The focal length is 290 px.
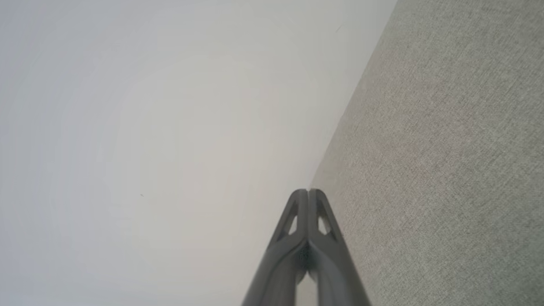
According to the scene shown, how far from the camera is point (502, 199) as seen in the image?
13.1 centimetres

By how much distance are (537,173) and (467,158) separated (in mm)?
41

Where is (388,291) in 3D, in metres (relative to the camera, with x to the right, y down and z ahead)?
(0.084, 0.101, 0.201)

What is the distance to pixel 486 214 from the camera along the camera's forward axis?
138 millimetres

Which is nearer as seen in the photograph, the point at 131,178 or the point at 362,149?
the point at 362,149

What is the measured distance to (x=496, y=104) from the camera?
0.14 meters

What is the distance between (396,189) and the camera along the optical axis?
0.21m

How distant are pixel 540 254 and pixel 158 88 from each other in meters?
0.56

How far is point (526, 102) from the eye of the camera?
0.419ft

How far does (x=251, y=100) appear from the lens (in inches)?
22.14

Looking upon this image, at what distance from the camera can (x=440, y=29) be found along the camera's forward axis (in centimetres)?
20.9

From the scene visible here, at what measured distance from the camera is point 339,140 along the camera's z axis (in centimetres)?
38.5

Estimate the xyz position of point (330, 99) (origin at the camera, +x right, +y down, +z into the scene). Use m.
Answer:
(0.121, -0.110, 0.581)

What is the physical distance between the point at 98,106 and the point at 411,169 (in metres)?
0.55

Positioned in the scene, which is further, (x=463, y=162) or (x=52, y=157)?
(x=52, y=157)

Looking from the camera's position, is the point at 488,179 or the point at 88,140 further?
the point at 88,140

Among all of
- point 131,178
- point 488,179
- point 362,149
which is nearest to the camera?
point 488,179

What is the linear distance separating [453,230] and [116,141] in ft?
1.97

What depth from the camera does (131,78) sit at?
53.0 centimetres

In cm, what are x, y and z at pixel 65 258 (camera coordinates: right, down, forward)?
(-48.5, 24.9, 72.3)

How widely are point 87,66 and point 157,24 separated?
141mm

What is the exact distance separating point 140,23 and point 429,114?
46.7 cm

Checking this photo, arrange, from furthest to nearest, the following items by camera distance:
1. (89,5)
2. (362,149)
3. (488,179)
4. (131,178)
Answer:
(131,178) > (89,5) > (362,149) > (488,179)
